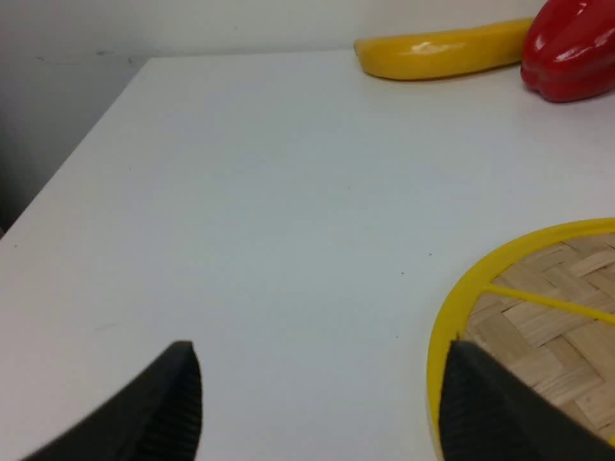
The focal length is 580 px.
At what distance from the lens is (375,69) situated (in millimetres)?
499

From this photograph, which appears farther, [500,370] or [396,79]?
[396,79]

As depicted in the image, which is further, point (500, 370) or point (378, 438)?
point (378, 438)

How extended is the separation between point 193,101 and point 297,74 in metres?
0.097

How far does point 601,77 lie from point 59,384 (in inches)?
16.06

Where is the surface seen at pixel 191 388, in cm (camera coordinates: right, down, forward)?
(-2.2, 3.0, 10.8)

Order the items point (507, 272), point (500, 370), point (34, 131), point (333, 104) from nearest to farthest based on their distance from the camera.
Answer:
1. point (500, 370)
2. point (507, 272)
3. point (333, 104)
4. point (34, 131)

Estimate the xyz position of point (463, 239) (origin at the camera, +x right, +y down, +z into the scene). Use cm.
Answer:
(9.1, 0.5, 33.7)

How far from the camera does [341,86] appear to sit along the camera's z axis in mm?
496

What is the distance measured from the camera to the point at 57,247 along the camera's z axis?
0.367 meters

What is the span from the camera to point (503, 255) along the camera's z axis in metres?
0.307

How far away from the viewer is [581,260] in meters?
0.293

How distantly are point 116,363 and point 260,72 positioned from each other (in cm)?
32.7

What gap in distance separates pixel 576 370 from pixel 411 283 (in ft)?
0.315

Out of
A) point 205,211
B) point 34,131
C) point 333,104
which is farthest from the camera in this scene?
point 34,131

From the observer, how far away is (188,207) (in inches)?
15.18

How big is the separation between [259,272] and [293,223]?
4.6cm

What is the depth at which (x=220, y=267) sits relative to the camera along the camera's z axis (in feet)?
1.109

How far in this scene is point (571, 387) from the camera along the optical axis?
23.6 cm

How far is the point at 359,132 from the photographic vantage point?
1.437 ft

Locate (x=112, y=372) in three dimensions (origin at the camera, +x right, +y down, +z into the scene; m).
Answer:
(-0.097, 0.071, 0.288)

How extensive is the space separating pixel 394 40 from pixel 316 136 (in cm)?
12.0

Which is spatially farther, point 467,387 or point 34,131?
point 34,131
